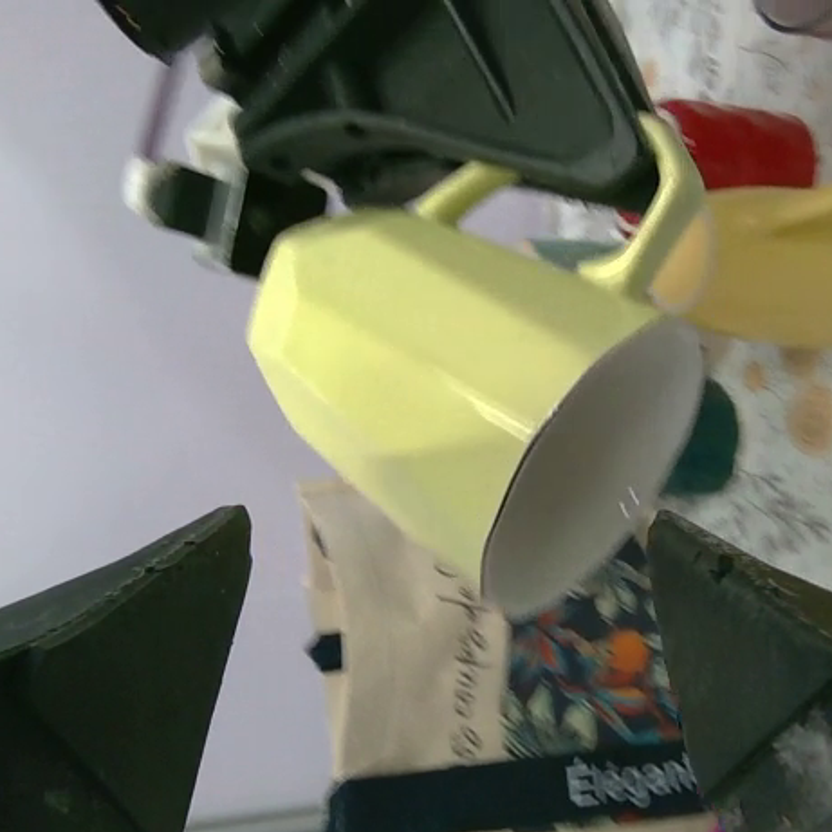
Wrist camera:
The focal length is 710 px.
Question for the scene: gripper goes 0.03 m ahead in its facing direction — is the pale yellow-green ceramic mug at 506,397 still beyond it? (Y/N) N
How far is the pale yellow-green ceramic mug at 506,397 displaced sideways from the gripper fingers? Right by 0.012 m
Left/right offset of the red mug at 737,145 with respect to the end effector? Right by 0.154 m
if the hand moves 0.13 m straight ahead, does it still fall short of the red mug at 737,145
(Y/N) Y
